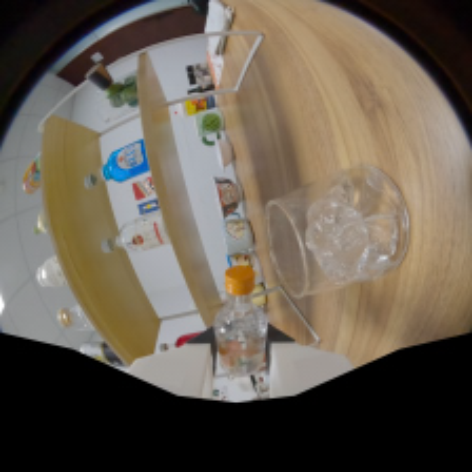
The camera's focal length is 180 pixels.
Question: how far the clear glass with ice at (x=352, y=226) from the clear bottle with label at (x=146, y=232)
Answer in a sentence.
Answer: The distance from the clear glass with ice at (x=352, y=226) to the clear bottle with label at (x=146, y=232) is 18.0 centimetres.

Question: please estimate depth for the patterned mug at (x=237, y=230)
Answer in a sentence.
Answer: The photo places the patterned mug at (x=237, y=230) at a depth of 59.2 centimetres.

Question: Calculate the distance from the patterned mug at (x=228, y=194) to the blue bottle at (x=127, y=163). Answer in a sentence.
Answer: The distance of the patterned mug at (x=228, y=194) from the blue bottle at (x=127, y=163) is about 40.6 centimetres.

